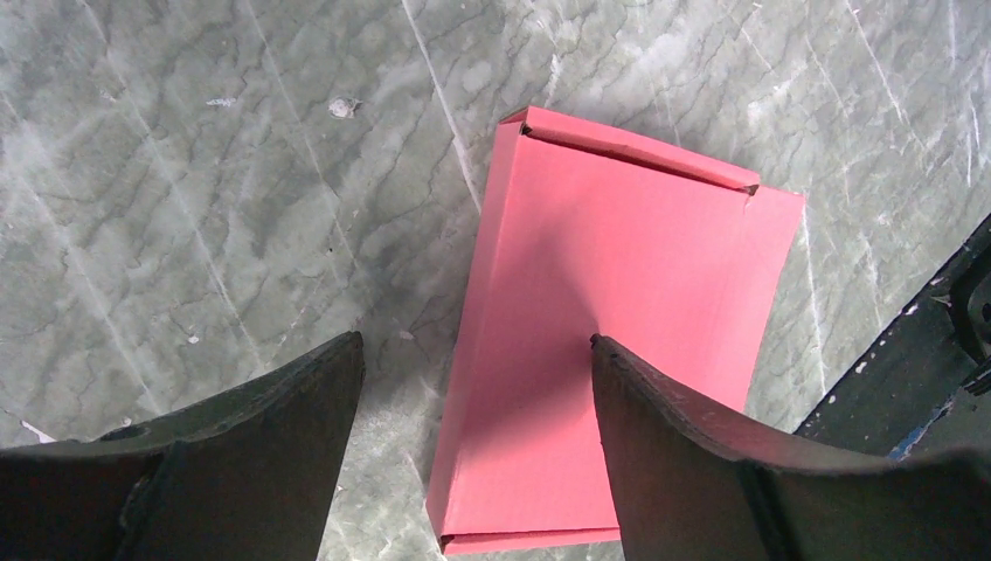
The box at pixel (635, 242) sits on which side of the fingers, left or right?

right

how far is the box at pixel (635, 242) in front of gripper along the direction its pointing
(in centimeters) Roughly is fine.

2

